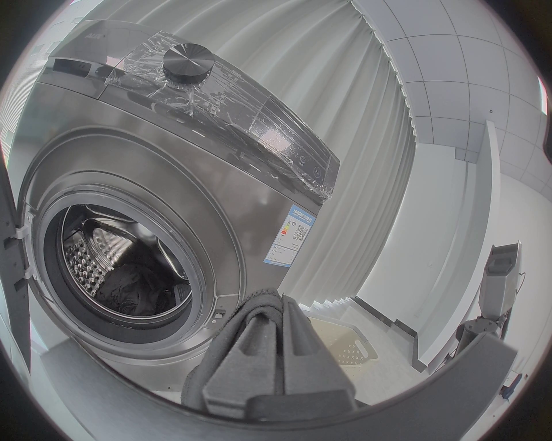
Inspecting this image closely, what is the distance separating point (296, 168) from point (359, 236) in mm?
1389

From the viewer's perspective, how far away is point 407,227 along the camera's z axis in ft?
5.819

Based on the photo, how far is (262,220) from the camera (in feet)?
0.721

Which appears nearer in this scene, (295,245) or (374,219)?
(295,245)

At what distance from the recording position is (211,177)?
168 millimetres

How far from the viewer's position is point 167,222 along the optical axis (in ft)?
0.533

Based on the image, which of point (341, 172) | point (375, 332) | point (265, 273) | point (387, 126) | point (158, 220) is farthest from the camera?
point (375, 332)

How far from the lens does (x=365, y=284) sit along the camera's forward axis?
2003 millimetres

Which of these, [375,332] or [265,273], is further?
[375,332]

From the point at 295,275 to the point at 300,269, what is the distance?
52mm

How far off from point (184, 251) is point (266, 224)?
12.5 cm

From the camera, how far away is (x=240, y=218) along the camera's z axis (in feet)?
0.668

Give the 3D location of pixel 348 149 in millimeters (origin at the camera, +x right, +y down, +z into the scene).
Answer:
(480, -469, 870)

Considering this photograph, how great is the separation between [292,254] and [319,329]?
59.2cm

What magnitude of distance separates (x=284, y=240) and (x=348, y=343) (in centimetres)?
75.9

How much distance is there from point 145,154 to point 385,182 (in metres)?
1.779

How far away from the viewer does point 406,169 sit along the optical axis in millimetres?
1662

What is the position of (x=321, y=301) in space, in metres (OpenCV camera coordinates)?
(0.478, 0.847, 1.408)

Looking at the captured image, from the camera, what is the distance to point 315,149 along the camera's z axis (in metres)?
0.229

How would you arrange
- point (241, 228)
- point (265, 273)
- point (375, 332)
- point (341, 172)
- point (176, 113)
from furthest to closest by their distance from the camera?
point (375, 332), point (341, 172), point (265, 273), point (241, 228), point (176, 113)

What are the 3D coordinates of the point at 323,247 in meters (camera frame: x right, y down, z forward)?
(0.352, 0.206, 1.070)

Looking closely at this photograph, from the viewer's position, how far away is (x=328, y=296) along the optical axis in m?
1.492

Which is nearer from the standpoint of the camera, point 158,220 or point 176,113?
point 176,113
